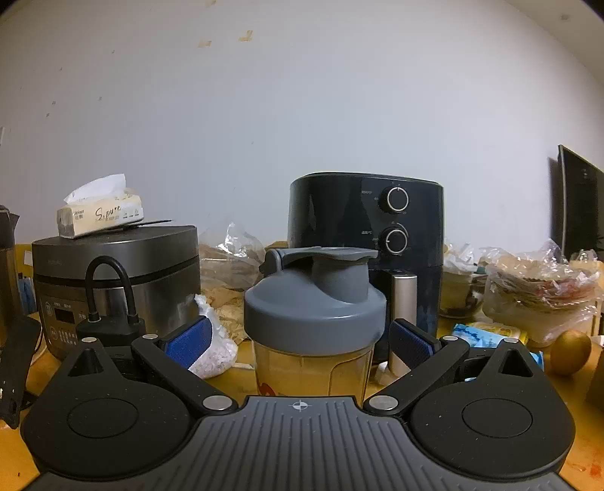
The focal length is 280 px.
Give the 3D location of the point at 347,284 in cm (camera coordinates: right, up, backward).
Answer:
(2.6, -1.6, -15.3)

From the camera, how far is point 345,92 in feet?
2.522

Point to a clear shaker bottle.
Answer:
[313, 359]

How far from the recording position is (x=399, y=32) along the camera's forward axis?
0.748 m

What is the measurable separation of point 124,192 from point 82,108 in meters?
0.715

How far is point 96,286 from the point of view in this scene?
0.841 ft

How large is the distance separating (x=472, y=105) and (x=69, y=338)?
129.9 cm

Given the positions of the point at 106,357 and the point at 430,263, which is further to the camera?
the point at 430,263

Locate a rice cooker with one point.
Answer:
[113, 280]

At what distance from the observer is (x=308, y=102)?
2.503 ft

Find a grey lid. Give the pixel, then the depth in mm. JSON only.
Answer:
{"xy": [315, 302], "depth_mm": 151}

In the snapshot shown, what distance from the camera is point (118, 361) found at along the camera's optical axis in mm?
81

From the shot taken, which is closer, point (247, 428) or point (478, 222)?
point (247, 428)

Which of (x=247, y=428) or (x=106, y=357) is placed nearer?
(x=247, y=428)

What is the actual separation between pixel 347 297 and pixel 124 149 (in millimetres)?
885

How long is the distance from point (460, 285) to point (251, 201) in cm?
58.8

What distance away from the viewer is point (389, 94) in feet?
2.563

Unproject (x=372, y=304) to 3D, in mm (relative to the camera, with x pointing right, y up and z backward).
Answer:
(42, -29, -157)

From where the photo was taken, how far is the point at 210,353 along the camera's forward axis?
1.248ft

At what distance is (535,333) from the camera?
350mm
